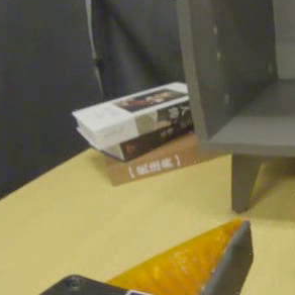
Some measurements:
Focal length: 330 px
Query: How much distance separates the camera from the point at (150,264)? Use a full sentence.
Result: Relative to the camera, the point at (150,264) sits at a depth of 120 mm.
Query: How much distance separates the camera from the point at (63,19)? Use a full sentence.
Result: Relative to the camera, the point at (63,19) sits at a depth of 924 mm.
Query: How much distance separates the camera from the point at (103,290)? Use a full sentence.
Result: Relative to the camera, the point at (103,290) sits at a depth of 96 mm.
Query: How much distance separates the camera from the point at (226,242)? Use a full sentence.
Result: Relative to the camera, the point at (226,242) sits at a depth of 134 mm.
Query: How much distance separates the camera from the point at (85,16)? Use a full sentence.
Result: Relative to the camera, the point at (85,16) sits at a depth of 970 mm.
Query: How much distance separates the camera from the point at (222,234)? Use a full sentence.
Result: Relative to the camera, the point at (222,234) sits at a depth of 140 mm.
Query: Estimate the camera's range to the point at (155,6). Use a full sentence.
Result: The range from the camera to the point at (155,6) is 840 mm.
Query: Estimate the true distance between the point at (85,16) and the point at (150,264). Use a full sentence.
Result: The distance from the point at (85,16) to the point at (150,264) is 1004 mm.
